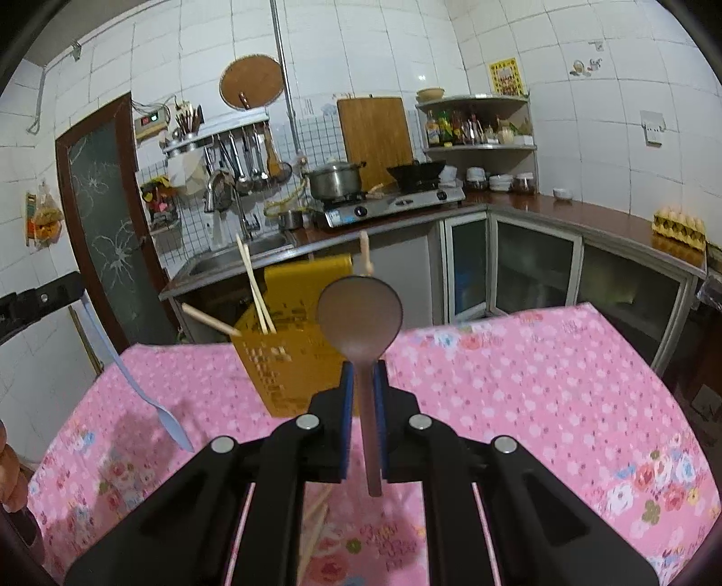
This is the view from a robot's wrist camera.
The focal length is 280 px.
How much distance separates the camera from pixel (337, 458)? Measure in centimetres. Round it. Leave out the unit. 6
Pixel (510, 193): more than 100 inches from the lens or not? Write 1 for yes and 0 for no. 0
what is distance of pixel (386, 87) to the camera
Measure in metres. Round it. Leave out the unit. 1.35
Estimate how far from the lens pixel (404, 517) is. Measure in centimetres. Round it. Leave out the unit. 18
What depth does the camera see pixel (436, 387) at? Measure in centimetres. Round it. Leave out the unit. 31
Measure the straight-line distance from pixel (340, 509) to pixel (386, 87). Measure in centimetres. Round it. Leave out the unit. 188
